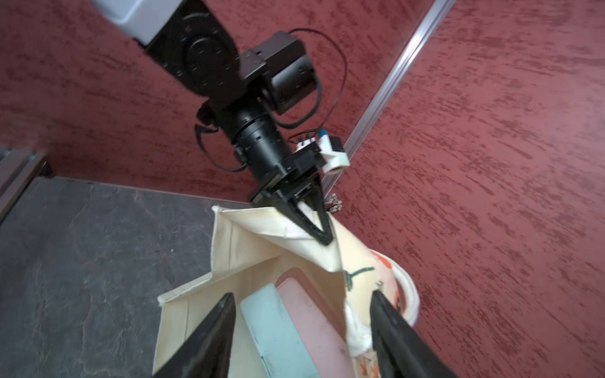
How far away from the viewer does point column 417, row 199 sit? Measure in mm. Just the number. 567
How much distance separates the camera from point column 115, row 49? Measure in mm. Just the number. 377
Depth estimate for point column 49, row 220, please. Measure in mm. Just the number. 341
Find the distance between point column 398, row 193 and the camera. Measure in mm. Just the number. 611
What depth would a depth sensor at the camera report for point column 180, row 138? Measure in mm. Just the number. 513
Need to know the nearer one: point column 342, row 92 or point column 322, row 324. point column 322, row 324
